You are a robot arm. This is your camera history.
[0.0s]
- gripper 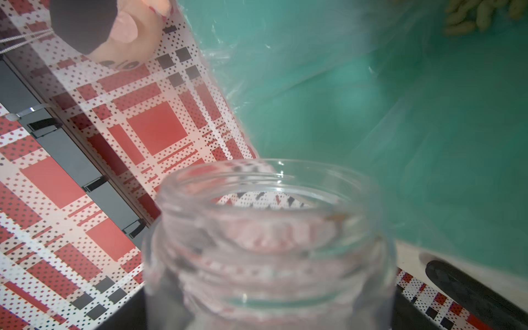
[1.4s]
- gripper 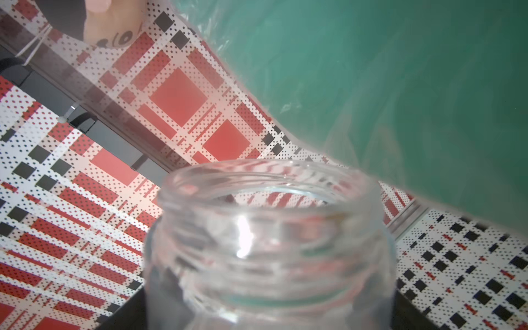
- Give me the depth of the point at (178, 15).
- approx. 304 mm
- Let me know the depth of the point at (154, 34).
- approx. 301 mm
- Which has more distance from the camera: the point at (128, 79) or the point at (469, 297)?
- the point at (469, 297)
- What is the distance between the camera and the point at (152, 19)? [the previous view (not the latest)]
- approx. 232 mm
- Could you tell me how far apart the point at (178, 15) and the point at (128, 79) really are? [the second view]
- approx. 129 mm
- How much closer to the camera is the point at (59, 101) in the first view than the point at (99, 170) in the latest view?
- 56 mm
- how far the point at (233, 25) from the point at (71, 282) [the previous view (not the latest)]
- approx. 436 mm
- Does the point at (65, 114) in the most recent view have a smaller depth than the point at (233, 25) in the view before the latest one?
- no
